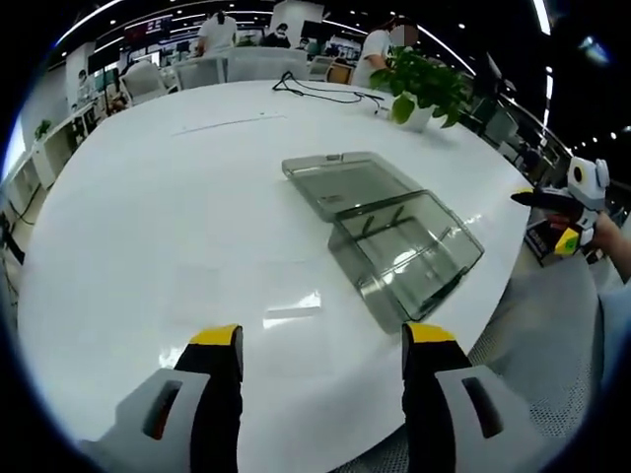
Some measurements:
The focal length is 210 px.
| less depth (the point at 282,76 vs the point at 440,270) | point at 440,270 |
| the point at 144,196 camera range (centimeters) | 21.0 |
| the point at 156,155 or the point at 303,107 in front | point at 156,155 |
| the point at 312,168 depth from viewpoint (centimeters) | 26.2 |
| the point at 441,227 depth from viewpoint (centimeters) | 24.5 |
| the point at 303,107 → the point at 441,227 length (centimeters) | 49.4 |
| true distance the point at 144,196 to the point at 282,76 (centimeters) | 62.9 |
